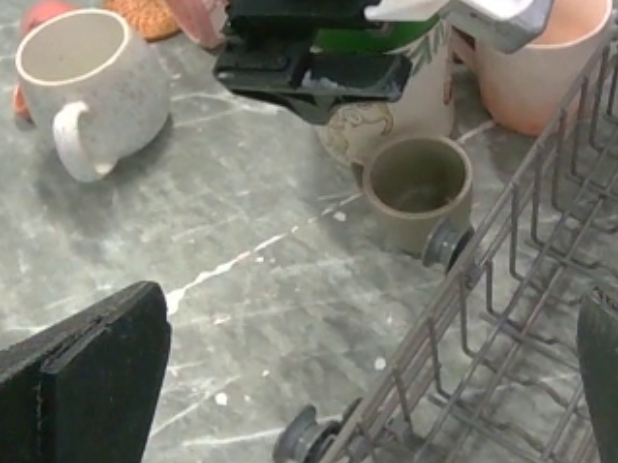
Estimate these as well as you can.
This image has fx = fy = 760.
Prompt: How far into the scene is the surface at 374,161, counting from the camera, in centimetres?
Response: 47.1

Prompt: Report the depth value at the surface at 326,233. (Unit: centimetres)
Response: 51.0

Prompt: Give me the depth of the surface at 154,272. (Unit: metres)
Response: 0.521

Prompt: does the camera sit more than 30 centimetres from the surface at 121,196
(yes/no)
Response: Yes.

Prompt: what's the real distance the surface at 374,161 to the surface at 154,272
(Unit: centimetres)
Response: 16.6

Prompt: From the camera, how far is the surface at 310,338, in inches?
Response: 18.5

